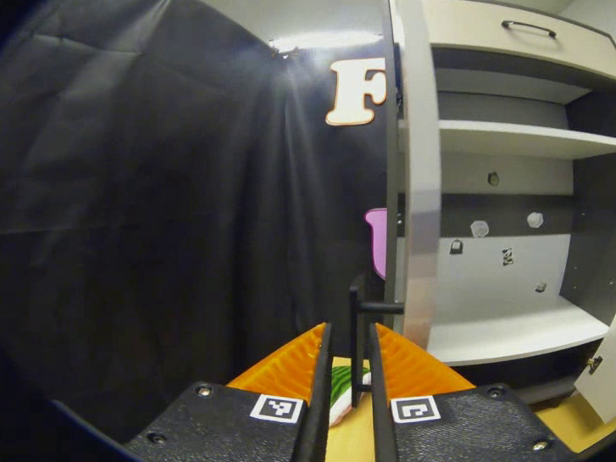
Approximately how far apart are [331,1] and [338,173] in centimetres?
87.7

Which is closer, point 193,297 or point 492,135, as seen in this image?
point 492,135

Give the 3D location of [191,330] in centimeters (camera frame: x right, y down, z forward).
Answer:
(-27.8, 26.4, 55.7)

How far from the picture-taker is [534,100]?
41.2cm

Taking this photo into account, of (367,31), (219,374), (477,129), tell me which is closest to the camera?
(477,129)

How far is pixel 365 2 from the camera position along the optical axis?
27.18 inches

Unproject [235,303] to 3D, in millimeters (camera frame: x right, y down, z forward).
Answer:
(-214, 238, 739)

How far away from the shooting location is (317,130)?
34.00 inches

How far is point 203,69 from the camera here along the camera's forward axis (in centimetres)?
51.1

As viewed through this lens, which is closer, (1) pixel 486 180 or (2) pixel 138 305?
(2) pixel 138 305

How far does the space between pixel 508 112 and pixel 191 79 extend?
0.753 meters

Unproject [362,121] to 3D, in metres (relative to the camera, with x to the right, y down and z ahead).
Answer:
(0.165, -0.396, 0.787)

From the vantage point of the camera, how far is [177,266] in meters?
0.527

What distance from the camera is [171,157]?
19.23 inches

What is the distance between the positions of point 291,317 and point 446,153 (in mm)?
853

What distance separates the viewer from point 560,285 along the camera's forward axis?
49.8 cm

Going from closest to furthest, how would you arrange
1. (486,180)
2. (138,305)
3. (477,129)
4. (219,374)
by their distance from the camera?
(477,129)
(138,305)
(486,180)
(219,374)

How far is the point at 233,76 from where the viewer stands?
62.1 cm

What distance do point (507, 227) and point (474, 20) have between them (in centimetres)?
52.3

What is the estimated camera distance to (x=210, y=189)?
61.4 centimetres

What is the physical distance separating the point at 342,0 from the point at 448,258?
1182 mm

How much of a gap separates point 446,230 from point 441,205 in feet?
0.221

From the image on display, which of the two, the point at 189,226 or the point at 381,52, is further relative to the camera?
the point at 381,52
